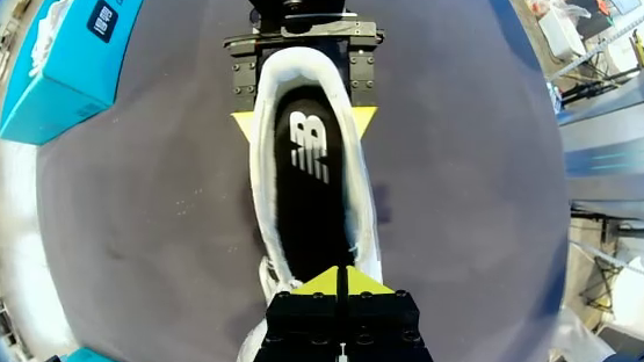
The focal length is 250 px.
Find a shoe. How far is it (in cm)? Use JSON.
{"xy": [311, 186], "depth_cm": 19.3}
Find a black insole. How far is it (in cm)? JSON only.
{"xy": [308, 145], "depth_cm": 19.5}
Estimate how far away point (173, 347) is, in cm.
20.3
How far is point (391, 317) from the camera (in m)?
0.07
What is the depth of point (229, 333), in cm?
21.5
